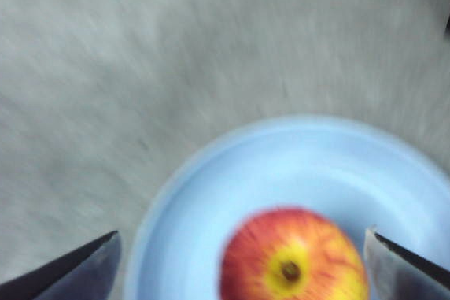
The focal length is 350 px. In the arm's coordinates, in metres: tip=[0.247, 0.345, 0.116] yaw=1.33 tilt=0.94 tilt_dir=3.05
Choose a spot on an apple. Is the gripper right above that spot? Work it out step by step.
Apple: at (293, 287)
Spot straight below the gripper: (257, 260)
Error right in the picture ≈ 0.015 m
Error up in the picture ≈ -0.012 m
Picture right, in the arm's axes = (cos(yaw), sin(yaw)) = (cos(1.33), sin(1.33)) = (0.238, 0.971)
Picture up, in the arm's axes = (-sin(yaw), cos(yaw)) = (-0.971, 0.238)
Move = error right * picture right + error up * picture up = 0.015 * (0.238, 0.971) + (-0.012) * (-0.971, 0.238) = (0.015, 0.012) m
Goal = tip + move = (0.247, 0.345) + (0.015, 0.012) = (0.262, 0.357) m
Length of the move = sqrt(0.015^2 + 0.012^2) = 0.019 m
Lined up (within 0.02 m)? 0.019 < 0.02, so yes
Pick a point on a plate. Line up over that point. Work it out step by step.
Plate: at (226, 189)
Spot straight below the gripper: (257, 260)
Error right in the picture ≈ -0.033 m
Error up in the picture ≈ 0.076 m
Picture right, in the arm's axes = (cos(yaw), sin(yaw)) = (cos(1.33), sin(1.33)) = (0.238, 0.971)
Picture up, in the arm's axes = (-sin(yaw), cos(yaw)) = (-0.971, 0.238)
Move = error right * picture right + error up * picture up = -0.033 * (0.238, 0.971) + 0.076 * (-0.971, 0.238) = (-0.082, -0.014) m
Goal = tip + move = (0.247, 0.345) + (-0.082, -0.014) = (0.165, 0.331) m
Length of the move = sqrt((-0.082)^2 + (-0.014)^2) = 0.083 m
Already lined up (within 0.02 m)? 0.083 >= 0.02, so no
